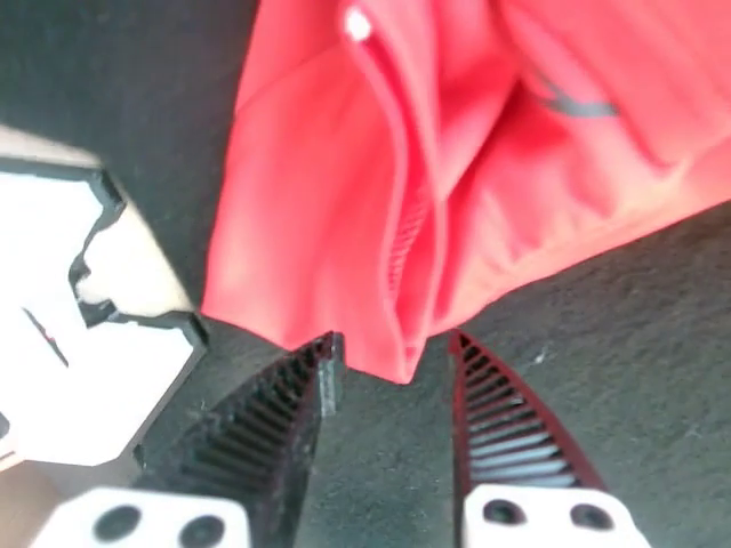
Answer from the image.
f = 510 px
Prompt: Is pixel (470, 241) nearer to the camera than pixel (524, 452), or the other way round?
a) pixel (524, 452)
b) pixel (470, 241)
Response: a) pixel (524, 452)

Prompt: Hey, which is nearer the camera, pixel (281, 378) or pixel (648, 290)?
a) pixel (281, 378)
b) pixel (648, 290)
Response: a) pixel (281, 378)

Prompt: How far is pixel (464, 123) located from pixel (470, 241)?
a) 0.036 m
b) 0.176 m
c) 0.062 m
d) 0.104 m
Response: a) 0.036 m

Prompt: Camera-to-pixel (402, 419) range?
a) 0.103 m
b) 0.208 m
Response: b) 0.208 m

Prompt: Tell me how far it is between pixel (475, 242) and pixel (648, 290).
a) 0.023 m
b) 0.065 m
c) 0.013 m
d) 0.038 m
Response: b) 0.065 m

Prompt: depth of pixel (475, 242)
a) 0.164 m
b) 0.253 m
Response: a) 0.164 m

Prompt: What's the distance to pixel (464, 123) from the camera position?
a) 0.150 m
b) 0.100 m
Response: a) 0.150 m

